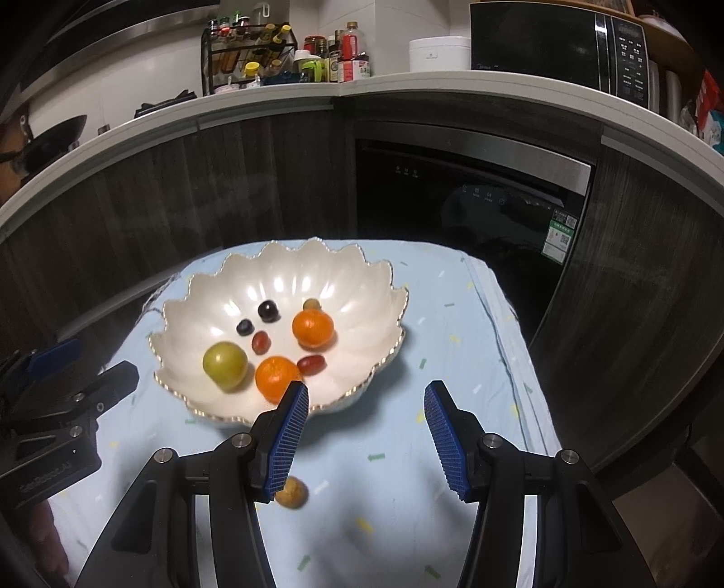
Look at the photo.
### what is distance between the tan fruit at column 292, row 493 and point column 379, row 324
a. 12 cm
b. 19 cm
b

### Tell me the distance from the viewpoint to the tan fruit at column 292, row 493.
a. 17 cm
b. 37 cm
a

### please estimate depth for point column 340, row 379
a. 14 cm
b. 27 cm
b

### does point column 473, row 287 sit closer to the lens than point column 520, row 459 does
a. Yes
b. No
b

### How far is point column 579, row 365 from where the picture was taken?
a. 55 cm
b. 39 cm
b

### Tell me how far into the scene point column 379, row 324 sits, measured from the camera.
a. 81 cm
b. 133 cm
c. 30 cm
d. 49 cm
c

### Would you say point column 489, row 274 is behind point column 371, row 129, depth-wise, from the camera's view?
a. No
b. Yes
a

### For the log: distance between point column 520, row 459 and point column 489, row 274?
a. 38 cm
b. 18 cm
a

